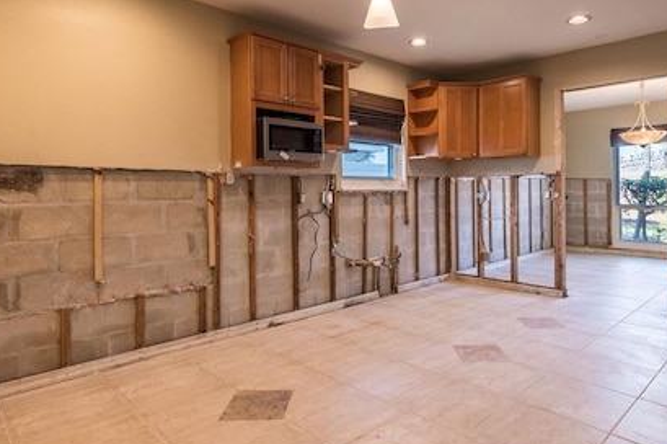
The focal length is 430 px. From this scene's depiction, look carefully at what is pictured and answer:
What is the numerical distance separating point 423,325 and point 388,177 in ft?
6.25

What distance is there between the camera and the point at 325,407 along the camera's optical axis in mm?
2440

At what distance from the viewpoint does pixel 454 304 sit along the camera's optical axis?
4.43m

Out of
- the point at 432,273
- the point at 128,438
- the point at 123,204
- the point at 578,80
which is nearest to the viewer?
the point at 128,438

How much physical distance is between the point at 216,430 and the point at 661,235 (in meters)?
7.93

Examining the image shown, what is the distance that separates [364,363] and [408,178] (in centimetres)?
267

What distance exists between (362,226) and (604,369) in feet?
8.53

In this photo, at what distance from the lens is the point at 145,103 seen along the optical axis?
10.5 feet

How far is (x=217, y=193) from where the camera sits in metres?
3.60

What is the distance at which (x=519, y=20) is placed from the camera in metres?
3.53

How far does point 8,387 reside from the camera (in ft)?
9.08

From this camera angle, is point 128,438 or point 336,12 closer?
point 128,438

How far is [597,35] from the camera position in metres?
3.79

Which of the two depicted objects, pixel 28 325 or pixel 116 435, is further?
pixel 28 325

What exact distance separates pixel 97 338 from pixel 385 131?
10.9 feet

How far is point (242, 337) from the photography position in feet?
11.9

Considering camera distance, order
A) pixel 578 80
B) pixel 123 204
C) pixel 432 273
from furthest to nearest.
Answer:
pixel 432 273 > pixel 578 80 > pixel 123 204

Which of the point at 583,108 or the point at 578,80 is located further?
the point at 583,108

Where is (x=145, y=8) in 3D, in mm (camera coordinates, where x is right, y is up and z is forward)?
(-1348, 1559, 3158)

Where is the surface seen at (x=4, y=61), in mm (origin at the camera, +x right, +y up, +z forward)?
(-1938, 967, 2686)

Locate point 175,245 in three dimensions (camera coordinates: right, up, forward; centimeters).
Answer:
(-118, -16, 342)

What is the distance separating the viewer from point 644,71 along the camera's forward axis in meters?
3.78

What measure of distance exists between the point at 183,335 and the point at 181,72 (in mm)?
2016
